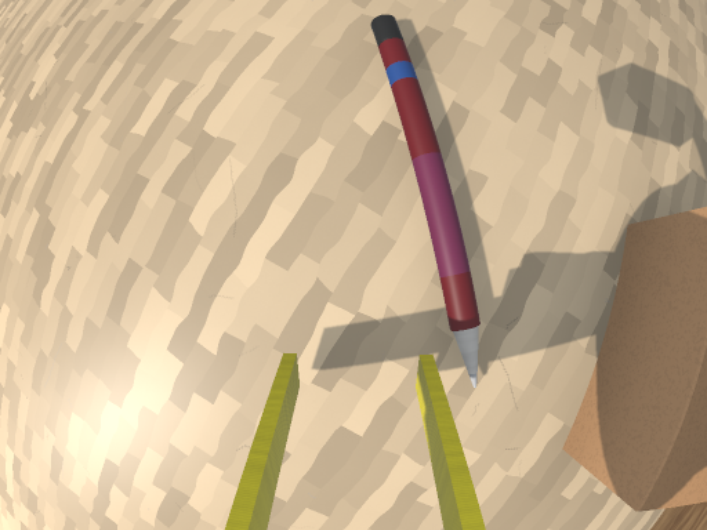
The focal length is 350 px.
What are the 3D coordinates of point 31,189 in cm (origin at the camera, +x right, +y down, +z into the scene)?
(-17.5, -4.1, 12.6)

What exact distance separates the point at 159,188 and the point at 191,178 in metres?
0.015

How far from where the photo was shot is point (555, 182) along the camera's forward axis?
117 millimetres

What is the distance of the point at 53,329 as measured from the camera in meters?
0.122

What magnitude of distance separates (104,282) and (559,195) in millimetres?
191

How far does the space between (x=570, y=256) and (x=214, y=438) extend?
0.515 ft

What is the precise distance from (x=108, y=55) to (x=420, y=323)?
0.203 metres

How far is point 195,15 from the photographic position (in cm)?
12.6

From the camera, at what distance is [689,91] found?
11.6 cm

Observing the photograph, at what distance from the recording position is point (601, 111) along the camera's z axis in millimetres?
118

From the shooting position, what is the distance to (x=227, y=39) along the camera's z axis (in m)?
0.125

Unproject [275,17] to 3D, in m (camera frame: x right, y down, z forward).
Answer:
(-0.035, -0.111, 0.124)

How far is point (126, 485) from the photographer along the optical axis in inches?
4.63

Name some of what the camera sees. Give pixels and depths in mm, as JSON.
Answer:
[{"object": "pen", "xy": [432, 191], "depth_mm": 108}, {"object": "box", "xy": [652, 371], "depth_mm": 80}]

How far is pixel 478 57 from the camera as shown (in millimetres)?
120
